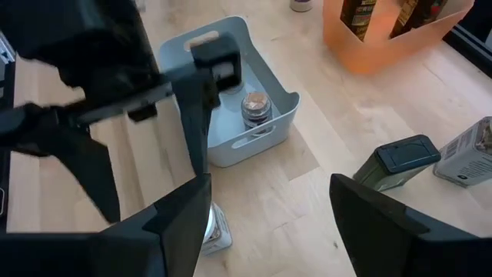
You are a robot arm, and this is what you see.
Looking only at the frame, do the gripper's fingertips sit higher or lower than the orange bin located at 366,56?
lower
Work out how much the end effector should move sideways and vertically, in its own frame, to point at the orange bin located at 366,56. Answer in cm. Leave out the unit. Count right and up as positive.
(16, 4)
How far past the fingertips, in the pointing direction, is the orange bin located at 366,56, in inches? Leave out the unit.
11
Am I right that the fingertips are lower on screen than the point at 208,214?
no
